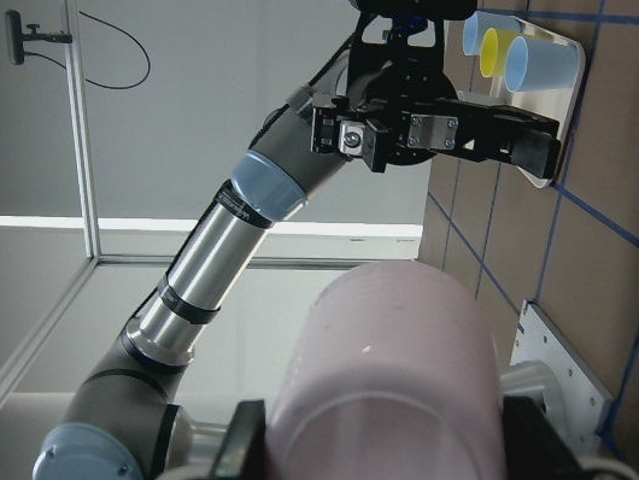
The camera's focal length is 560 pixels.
Prompt: For the spot at <302, 449> and the spot at <434, 206>, whose distance to the camera is larger?
Response: spot at <434, 206>

Prompt: Between the spot at <469, 252> and the spot at <298, 399>, how far is it (cm)?
Response: 102.6

Prompt: Estimate depth: the spot at <298, 399>. Answer in cm.
Response: 13.5

Prompt: How far does the camera sit from the spot at <469, 252> (cm)?
Response: 111.4

